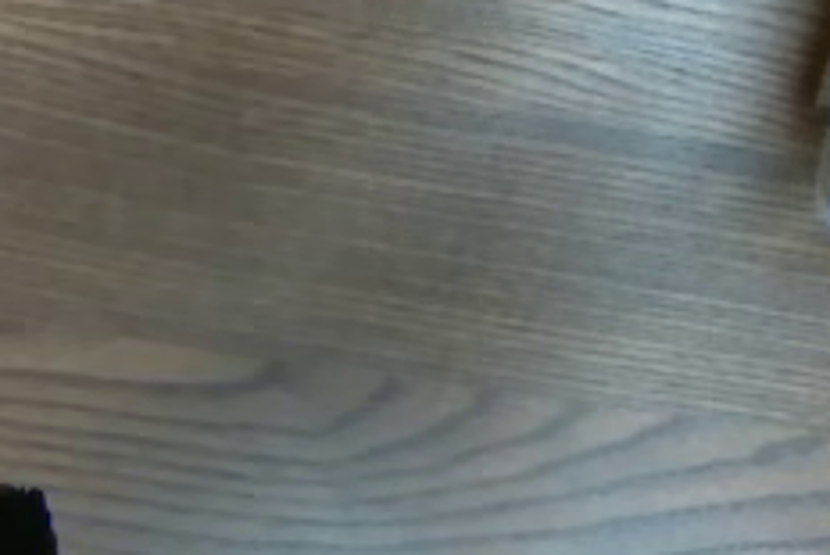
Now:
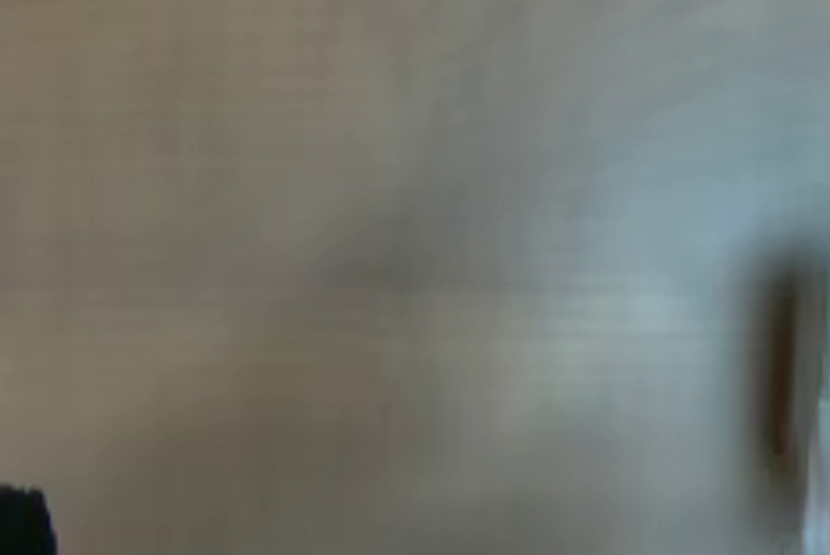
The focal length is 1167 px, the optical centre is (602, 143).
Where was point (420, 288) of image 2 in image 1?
out of view
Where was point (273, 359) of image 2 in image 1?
out of view
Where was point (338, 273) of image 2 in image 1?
out of view
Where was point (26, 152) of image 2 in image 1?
out of view
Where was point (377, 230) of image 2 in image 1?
out of view
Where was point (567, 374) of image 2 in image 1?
out of view
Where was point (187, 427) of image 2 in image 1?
out of view
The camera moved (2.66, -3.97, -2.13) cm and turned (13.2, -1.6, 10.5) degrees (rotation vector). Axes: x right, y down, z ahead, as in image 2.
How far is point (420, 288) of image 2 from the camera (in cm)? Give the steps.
Same point in image 1: out of view, so can't triangulate
Depth by eye ≈ 40.1 cm
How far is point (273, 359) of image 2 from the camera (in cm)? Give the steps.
Same point in image 1: out of view, so can't triangulate
Depth by eye ≈ 39.4 cm
